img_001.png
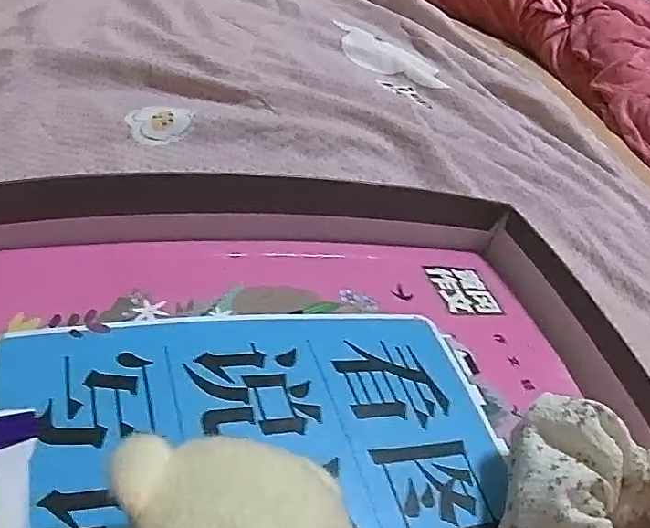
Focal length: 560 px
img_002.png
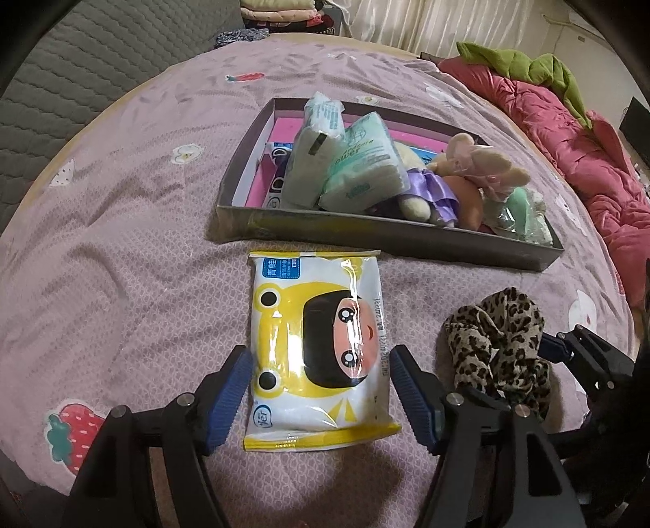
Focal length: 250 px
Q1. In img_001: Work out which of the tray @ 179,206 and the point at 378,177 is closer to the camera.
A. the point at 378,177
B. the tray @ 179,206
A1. B

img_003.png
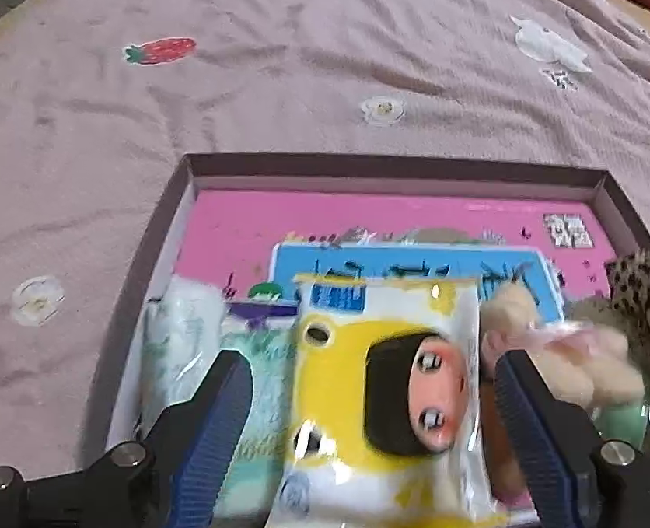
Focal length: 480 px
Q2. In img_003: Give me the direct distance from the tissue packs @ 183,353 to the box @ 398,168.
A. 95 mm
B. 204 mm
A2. B

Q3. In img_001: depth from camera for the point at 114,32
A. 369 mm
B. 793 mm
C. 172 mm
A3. A

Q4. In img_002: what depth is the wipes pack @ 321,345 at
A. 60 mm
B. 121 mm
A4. B

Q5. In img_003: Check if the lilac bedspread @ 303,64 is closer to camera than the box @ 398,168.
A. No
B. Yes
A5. A

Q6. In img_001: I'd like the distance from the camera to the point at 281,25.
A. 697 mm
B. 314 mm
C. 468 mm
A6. C

